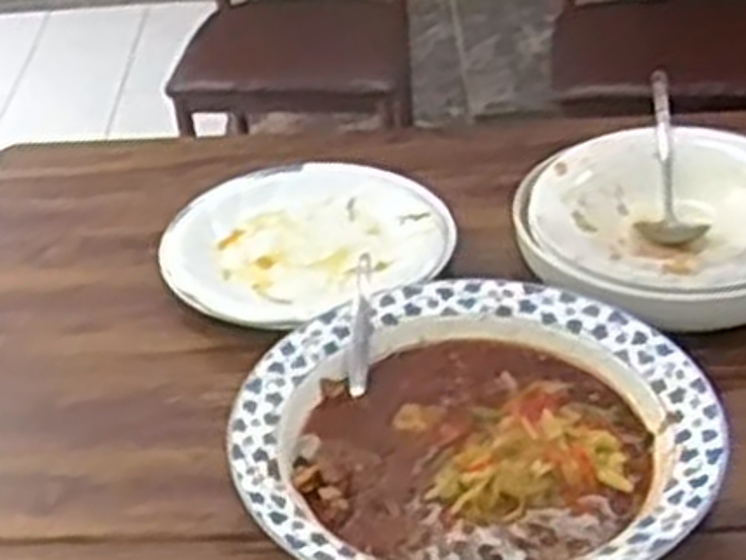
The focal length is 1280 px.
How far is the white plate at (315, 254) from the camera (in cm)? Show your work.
Endpoints: (172, 294), (440, 198)
True size ~ 29.6 cm
Apparent size = sqrt((440 - 172)**2 + (294 - 198)**2) = 285 px
Distance from the camera = focal length * true size / apparent size = 1280 * 29.6 / 285 = 132.9 cm
